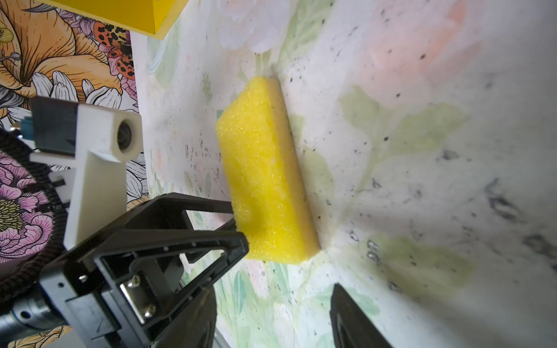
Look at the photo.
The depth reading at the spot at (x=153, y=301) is 0.12 m.
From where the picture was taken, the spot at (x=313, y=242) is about 0.13 m away.
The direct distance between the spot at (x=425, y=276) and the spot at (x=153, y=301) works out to 0.15 m.
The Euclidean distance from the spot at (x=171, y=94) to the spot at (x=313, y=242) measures 0.32 m.
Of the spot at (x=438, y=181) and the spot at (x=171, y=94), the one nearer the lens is the spot at (x=438, y=181).
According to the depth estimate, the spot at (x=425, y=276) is 0.09 m from the camera.
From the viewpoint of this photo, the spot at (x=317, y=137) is 0.12 m away.
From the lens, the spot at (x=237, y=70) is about 0.17 m away.
